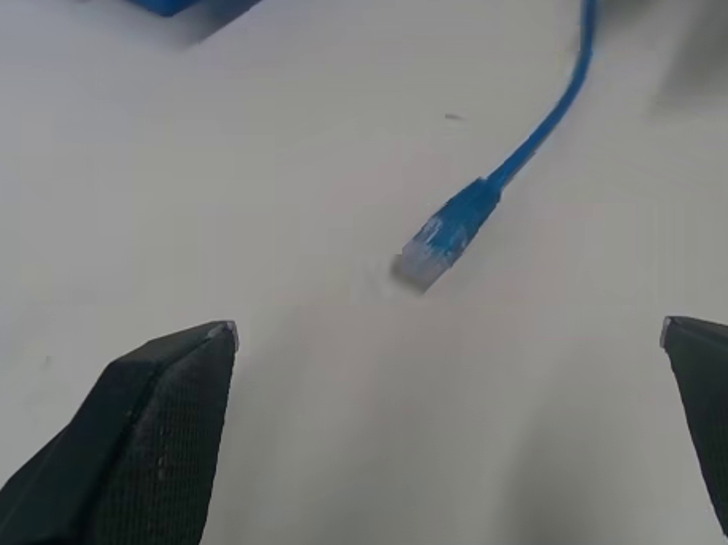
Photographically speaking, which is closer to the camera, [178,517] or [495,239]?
[178,517]

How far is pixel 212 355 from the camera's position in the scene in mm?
93

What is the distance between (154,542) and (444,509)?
83 mm

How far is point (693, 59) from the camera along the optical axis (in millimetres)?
256

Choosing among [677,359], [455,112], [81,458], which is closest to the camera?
[81,458]

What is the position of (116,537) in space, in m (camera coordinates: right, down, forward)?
(-0.024, 0.026, 0.062)

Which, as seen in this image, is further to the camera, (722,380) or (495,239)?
(495,239)

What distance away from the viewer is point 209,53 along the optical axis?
0.233 m

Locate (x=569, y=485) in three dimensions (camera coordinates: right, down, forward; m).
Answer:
(0.048, 0.049, 0.141)

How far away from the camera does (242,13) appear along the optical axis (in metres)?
0.249

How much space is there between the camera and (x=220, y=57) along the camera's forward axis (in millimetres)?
233

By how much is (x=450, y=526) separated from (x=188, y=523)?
7.3 cm

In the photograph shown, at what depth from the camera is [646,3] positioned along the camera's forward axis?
279mm

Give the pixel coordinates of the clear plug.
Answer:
[434,253]

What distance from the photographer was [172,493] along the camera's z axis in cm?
7.5

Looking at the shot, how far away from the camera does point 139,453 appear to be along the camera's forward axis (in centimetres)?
6.8

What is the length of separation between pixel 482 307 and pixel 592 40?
0.494 ft

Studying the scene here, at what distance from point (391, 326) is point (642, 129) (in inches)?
5.09
